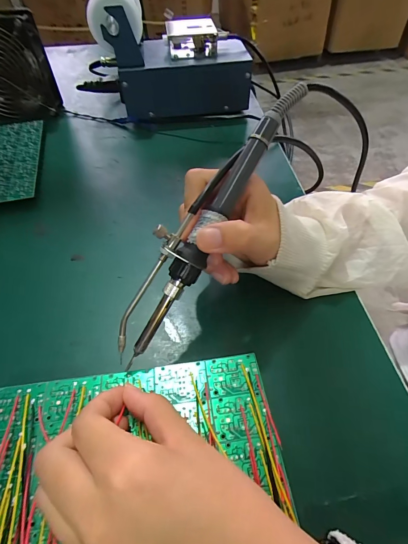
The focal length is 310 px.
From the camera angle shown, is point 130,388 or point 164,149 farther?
point 164,149

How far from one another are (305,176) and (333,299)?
1438mm

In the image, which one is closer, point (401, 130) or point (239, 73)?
point (239, 73)

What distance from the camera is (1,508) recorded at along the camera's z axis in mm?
163

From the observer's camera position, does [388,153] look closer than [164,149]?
No

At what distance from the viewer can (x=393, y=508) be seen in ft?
0.565

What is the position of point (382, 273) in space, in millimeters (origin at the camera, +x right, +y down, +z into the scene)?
(148, 1, 254)

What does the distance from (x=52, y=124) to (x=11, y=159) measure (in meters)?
0.239

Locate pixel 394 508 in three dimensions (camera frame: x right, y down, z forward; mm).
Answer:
(107, 133, 172)

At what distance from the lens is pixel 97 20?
385 mm

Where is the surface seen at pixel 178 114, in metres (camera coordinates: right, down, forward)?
(-0.036, -0.225, 0.437)

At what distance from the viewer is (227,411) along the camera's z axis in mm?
192

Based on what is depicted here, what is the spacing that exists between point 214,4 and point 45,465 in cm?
249.9

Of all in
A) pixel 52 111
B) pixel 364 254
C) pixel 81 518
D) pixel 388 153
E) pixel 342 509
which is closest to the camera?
pixel 81 518

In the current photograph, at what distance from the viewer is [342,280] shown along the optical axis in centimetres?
25.2

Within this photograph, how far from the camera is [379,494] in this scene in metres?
0.175

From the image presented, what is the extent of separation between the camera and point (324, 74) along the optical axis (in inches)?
82.61

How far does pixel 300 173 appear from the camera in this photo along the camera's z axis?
1.532 metres

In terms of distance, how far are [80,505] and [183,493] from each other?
42mm

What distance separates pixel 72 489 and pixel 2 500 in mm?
73

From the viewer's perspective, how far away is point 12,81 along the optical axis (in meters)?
0.423

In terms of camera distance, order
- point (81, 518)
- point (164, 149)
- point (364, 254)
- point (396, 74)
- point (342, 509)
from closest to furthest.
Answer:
point (81, 518), point (342, 509), point (364, 254), point (164, 149), point (396, 74)

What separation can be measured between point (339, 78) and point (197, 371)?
2510 mm
